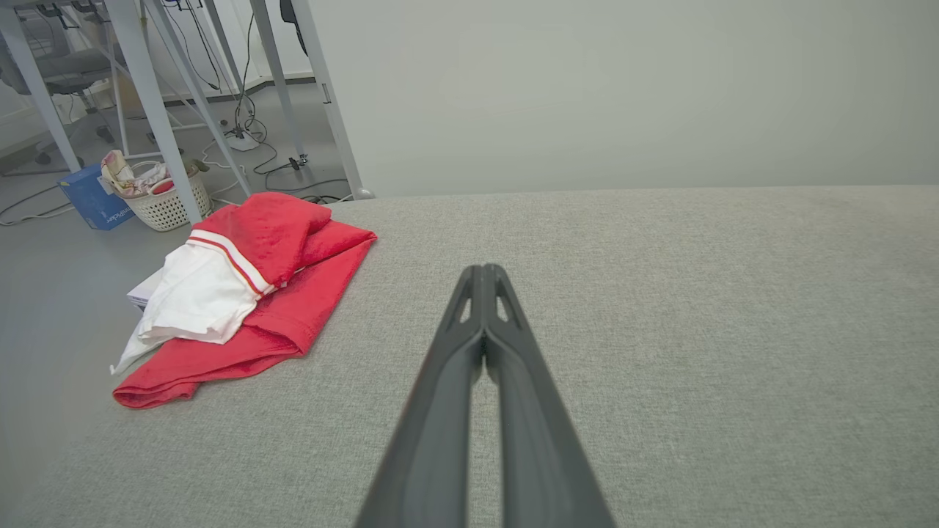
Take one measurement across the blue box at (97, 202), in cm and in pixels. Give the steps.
Actual size ~ 20.6 cm
Edges: (78, 172), (114, 227)
Apparent size = sqrt((114 - 78)**2 + (227 - 172)**2) = 66 px
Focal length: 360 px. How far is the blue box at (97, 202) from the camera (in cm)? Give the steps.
Distance = focal length * actual size / apparent size = 360 * 20.6 / 66 = 112.4 cm
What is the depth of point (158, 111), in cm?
82.4
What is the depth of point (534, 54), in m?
0.545
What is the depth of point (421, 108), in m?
0.626
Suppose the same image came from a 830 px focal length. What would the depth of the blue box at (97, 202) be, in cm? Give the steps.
Distance = focal length * actual size / apparent size = 830 * 20.6 / 66 = 259.1 cm
